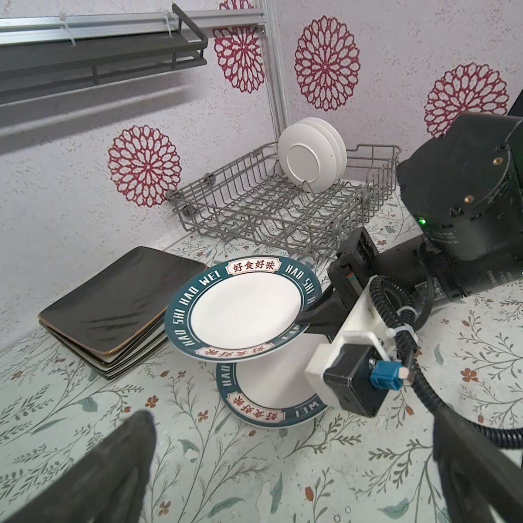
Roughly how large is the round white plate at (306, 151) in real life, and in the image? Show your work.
Actual size ≈ 16.9 cm
Edges: (282, 133), (332, 183)
Apparent size = √((332 − 282)² + (183 − 133)²) = 71 px
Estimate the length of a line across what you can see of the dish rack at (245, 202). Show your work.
Actual size ≈ 53.1 cm
Edges: (167, 198), (382, 203)
Apparent size = √((382 − 167)² + (203 − 198)²) = 215 px
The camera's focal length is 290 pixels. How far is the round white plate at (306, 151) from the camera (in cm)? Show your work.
Distance from the camera = focal length × actual size / apparent size = 290 × 16.9 / 71 = 69.0 cm
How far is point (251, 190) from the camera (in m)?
0.90
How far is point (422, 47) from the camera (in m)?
0.66
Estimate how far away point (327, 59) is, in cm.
79.8
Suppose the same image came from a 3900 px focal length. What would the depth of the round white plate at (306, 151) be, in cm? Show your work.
Distance from the camera = focal length × actual size / apparent size = 3900 × 16.9 / 71 = 928.3 cm
